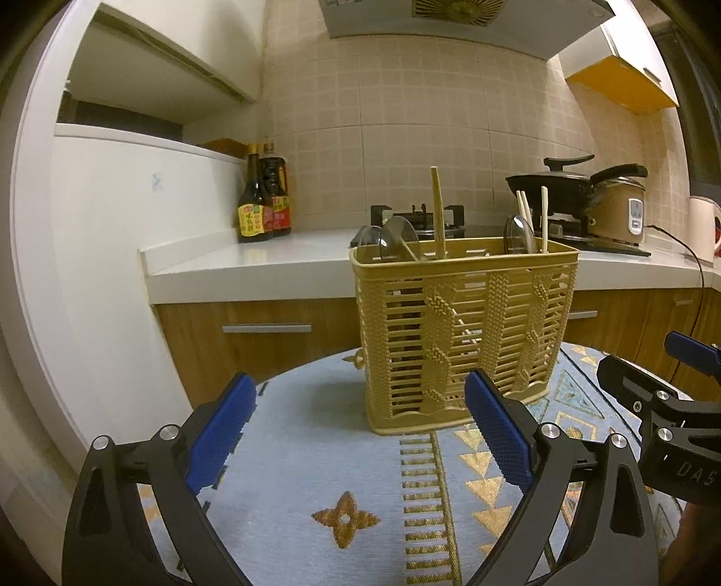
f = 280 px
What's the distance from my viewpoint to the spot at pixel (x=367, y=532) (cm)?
It's about 12.8 cm away.

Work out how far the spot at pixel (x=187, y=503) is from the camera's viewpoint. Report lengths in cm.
4.0 cm.

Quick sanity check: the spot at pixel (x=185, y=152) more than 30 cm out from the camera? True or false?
True

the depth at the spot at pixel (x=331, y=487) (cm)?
It's roughly 16.4 cm from the lens.

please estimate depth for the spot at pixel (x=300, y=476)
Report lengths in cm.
That's 17.4 cm.

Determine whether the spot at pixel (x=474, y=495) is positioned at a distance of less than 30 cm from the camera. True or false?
True

